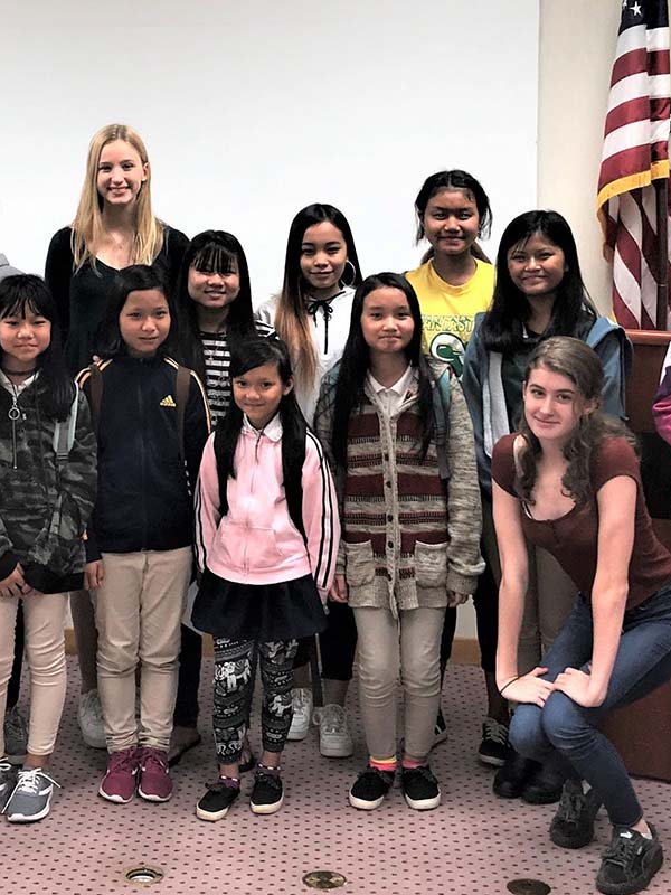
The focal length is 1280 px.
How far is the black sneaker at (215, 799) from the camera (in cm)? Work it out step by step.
Edges: (232, 777), (205, 821)
Actual size parallel to the image plane ~ 12.4 cm
Apparent size = sqrt((232 - 205)**2 + (821 - 777)**2) = 52 px
Distance = focal length * actual size / apparent size = 1280 * 12.4 / 52 = 305.2 cm
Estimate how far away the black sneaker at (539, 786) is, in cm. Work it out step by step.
Edges: (521, 791), (561, 791)
Actual size parallel to the image plane ~ 10.0 cm
Apparent size = 561 - 521 = 40 px
Distance = focal length * actual size / apparent size = 1280 * 10.0 / 40 = 320.0 cm
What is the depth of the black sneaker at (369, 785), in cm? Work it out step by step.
Edges: (350, 787), (392, 787)
Actual size parallel to the image plane ~ 10.4 cm
Apparent size = 392 - 350 = 42 px
Distance = focal length * actual size / apparent size = 1280 * 10.4 / 42 = 317.0 cm
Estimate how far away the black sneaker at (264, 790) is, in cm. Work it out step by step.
Edges: (267, 767), (267, 815)
Actual size parallel to the image plane ~ 11.7 cm
Apparent size = 815 - 767 = 48 px
Distance = focal length * actual size / apparent size = 1280 * 11.7 / 48 = 312.0 cm
